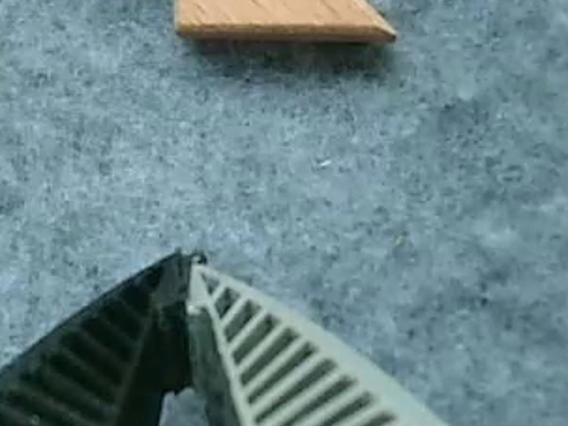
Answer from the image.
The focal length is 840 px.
[request] Tell me which of the spot at pixel (323, 385) and the spot at pixel (165, 34) is more distant from the lens.
[reply] spot at pixel (165, 34)
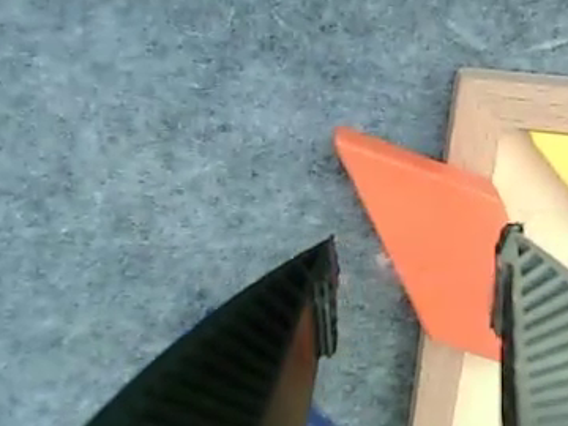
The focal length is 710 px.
[request] Tell me which of the spot at pixel (349, 406) and the spot at pixel (100, 38) is more distant from the lens.
[reply] spot at pixel (349, 406)
